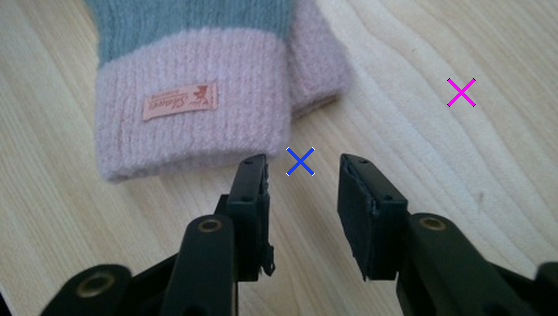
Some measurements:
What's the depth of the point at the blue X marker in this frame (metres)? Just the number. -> 0.137
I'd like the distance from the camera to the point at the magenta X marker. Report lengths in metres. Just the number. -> 0.136
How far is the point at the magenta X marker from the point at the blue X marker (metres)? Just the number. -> 0.084
